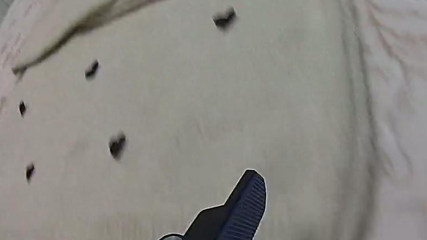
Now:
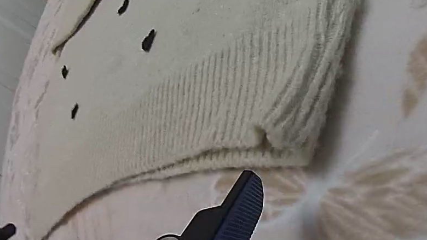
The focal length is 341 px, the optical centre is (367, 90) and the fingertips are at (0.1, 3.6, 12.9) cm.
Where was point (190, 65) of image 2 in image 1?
[166, 213]
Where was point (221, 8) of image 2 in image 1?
[204, 153]
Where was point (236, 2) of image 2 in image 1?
[221, 155]
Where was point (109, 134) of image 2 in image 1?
[70, 234]
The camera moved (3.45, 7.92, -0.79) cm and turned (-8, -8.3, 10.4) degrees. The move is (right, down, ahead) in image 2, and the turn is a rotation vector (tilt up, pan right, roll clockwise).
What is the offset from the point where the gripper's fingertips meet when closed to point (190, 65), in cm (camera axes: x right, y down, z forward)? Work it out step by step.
Match in image 1: (166, 213)
Lens distortion: too large to triangulate
Depth by eye: about 19.5 cm
Right of the camera: about -11.3 cm
Down from the camera: about -1.6 cm
From the fingertips = (right, down, depth) - fingertips = (-11.3, -1.6, 19.5) - (0.1, 3.6, 12.9) = (-11.4, -5.2, 6.6) cm
Between the fingers? no
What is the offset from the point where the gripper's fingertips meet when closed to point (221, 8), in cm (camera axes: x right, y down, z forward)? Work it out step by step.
Match in image 1: (204, 153)
Lens distortion: too large to triangulate
Depth by eye: about 20.3 cm
Right of the camera: about -9.5 cm
Down from the camera: about -5.3 cm
From the fingertips = (right, down, depth) - fingertips = (-9.5, -5.3, 20.3) - (0.1, 3.6, 12.9) = (-9.6, -8.9, 7.4) cm
Between the fingers? no
